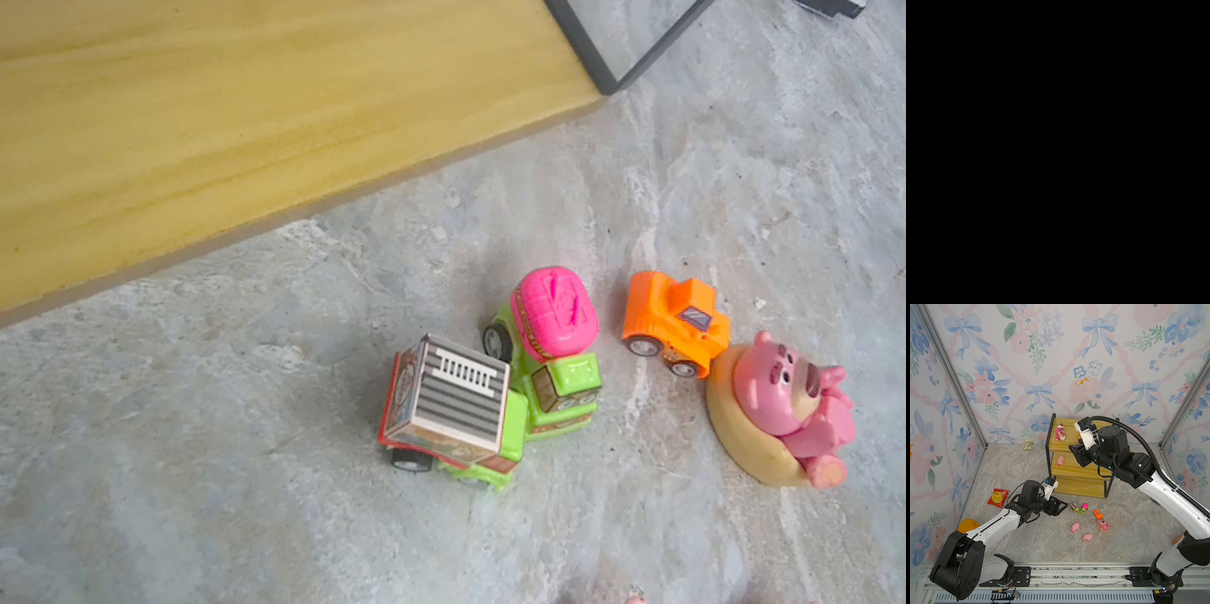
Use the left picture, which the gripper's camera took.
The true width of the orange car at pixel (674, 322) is 0.045 meters.
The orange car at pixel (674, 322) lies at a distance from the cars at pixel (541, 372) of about 0.071 meters.
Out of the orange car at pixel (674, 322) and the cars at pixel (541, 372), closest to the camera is the cars.
